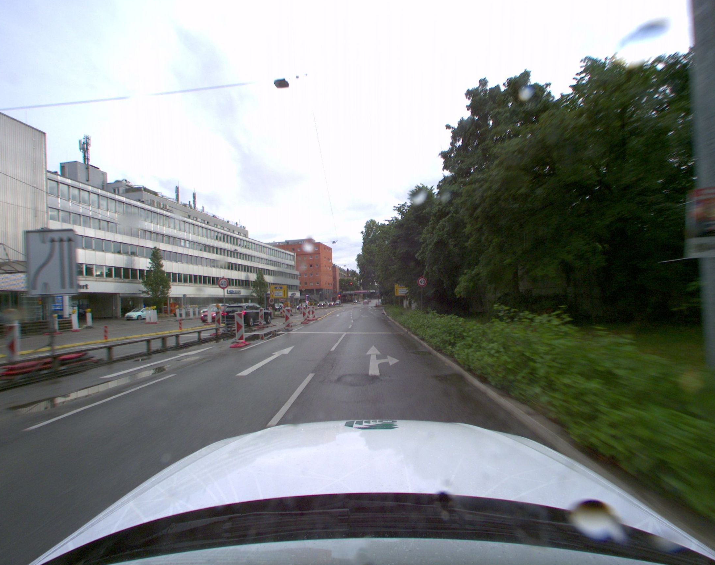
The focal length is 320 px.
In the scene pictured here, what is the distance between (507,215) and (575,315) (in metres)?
8.10

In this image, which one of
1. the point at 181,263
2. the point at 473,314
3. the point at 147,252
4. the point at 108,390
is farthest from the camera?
the point at 181,263

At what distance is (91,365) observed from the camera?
8408mm

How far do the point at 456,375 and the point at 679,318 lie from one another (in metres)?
8.21

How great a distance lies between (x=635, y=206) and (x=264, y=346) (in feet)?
40.1

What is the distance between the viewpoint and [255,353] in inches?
395

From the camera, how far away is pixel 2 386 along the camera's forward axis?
6492 millimetres

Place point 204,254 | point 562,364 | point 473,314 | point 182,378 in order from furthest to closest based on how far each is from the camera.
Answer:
point 204,254 → point 473,314 → point 182,378 → point 562,364

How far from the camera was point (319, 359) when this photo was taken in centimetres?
860

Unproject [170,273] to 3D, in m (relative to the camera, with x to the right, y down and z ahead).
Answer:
(-31.29, -1.39, 54.98)

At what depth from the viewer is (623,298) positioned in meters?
9.24

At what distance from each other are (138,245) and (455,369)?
182 ft

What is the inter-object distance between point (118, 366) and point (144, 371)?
1.48 metres

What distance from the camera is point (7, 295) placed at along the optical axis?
3265 cm

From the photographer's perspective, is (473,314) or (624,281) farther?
(473,314)

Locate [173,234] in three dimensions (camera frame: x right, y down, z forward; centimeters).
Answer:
(-3392, -868, 6091)

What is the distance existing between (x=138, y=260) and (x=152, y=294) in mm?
6657

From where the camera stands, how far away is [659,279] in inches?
473

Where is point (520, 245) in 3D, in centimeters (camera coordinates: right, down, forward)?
(446, -97, 859)

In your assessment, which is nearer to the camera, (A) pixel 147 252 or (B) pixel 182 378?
(B) pixel 182 378

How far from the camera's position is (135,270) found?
5121 cm

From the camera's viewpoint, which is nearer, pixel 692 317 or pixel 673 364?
pixel 673 364

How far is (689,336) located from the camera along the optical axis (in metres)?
7.17
